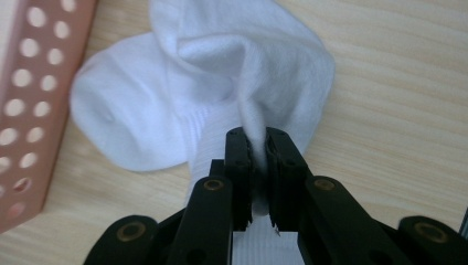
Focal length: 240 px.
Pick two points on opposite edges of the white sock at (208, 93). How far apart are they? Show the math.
Physical size ≈ 14.1 cm
Opposite edges: (72, 93), (328, 93)
Apparent size = 328 - 72 = 256 px
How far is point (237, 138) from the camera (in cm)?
9.2
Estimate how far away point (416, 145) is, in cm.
14.2
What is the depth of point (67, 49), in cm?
13.7
